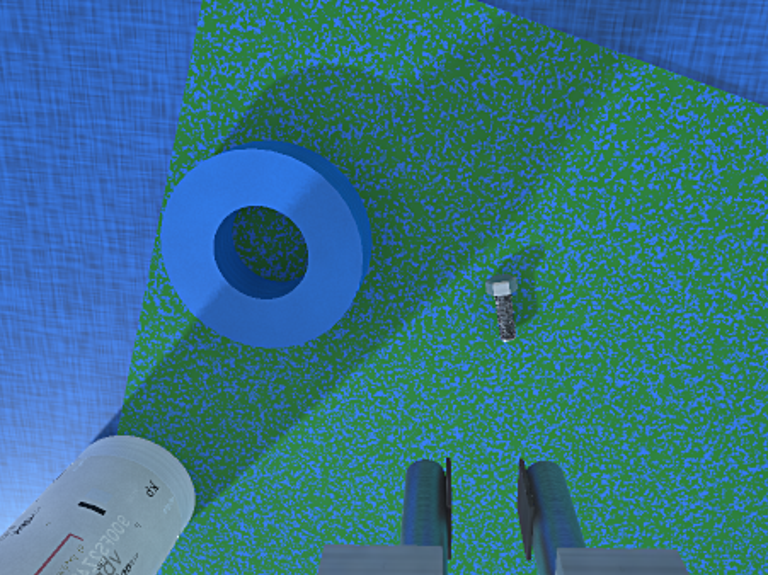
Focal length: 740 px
Relative to where the jaws point in the wrist view, the bolt is 0.4 centimetres up.
To be level with the bottle, the gripper must still advance 7.2 centimetres.
For the fingers to line up with the roll of tape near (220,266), the hand should shift 8.3 centimetres left.
Centering the tool tip on the bolt calls for a sideways translation of 1.3 centimetres right.
To center on the bottle, the arm must translate left.
